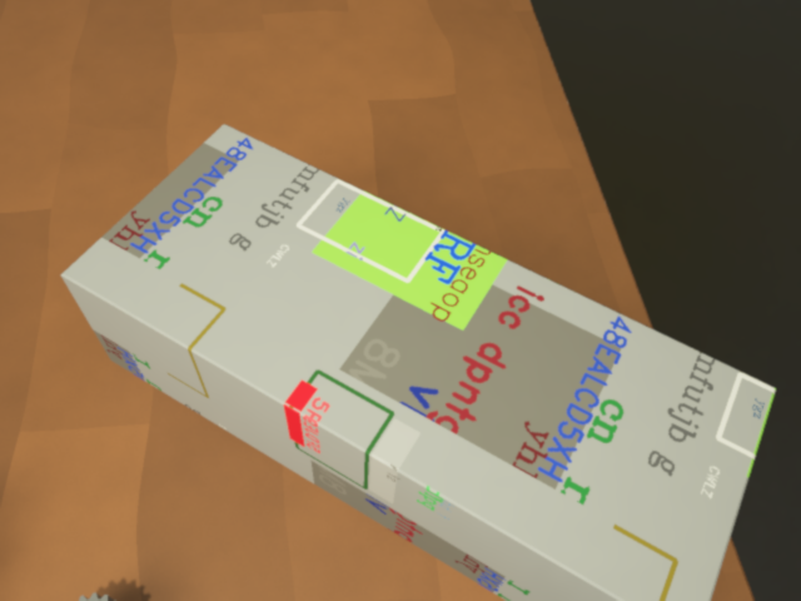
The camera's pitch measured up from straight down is 34°.
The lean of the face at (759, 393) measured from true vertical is 90°.
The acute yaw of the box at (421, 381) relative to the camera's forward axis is 64°.
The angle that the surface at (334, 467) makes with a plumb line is 0°.
